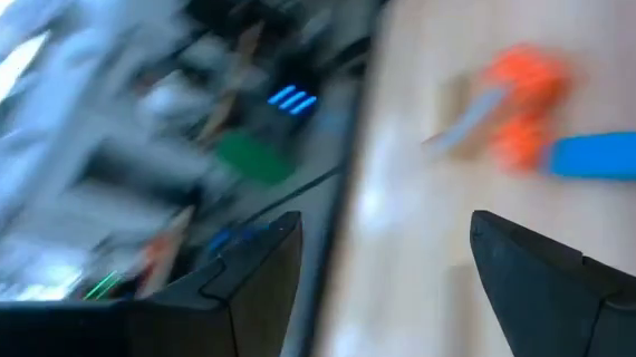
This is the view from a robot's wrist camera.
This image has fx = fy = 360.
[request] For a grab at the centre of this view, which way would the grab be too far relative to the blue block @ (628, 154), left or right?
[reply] left
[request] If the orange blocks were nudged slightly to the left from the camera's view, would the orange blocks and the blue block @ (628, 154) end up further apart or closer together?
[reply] further apart
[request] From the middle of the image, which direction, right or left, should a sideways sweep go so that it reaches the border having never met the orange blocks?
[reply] left
